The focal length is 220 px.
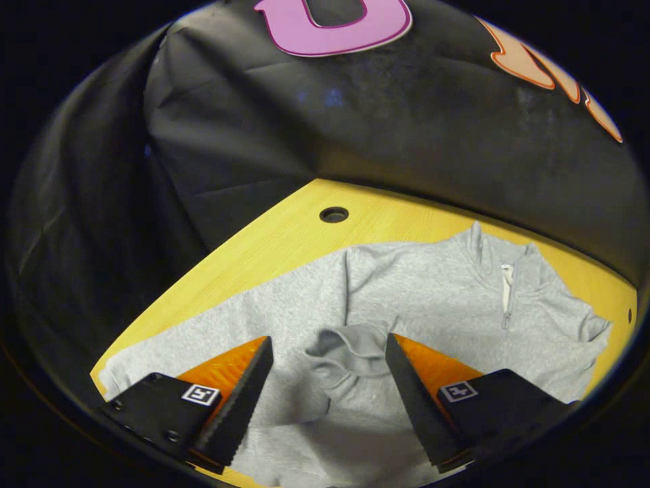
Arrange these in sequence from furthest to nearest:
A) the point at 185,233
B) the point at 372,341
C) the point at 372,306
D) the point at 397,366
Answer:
1. the point at 185,233
2. the point at 372,306
3. the point at 372,341
4. the point at 397,366

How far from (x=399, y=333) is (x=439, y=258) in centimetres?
13.7

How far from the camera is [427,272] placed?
26.3 cm

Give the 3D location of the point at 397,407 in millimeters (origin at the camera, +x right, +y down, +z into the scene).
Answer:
(62, 160, 130)

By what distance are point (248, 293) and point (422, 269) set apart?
0.232m

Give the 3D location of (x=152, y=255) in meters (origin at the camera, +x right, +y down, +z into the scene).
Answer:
(-0.644, 0.044, 0.622)

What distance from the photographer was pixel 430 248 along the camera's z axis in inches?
11.19

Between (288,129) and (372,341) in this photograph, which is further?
(288,129)

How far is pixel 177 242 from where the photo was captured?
0.614 m

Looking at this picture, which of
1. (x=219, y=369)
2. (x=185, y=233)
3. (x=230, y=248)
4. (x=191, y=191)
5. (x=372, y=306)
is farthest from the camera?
(x=185, y=233)

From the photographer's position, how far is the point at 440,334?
188 mm

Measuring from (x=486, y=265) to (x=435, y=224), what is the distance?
0.432ft

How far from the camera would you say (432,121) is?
0.268m

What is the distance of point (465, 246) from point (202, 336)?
37.8 centimetres

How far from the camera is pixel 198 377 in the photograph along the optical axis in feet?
0.249

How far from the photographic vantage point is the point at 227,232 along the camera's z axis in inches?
24.36

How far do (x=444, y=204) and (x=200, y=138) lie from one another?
0.556 m

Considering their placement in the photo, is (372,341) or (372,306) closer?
(372,341)

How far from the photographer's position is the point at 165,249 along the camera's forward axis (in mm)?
618

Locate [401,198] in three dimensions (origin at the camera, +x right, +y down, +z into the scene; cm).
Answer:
(15.5, -10.5, 41.8)

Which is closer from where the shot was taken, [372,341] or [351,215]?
[372,341]

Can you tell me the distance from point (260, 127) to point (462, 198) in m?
0.430

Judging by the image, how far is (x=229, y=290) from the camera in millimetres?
273
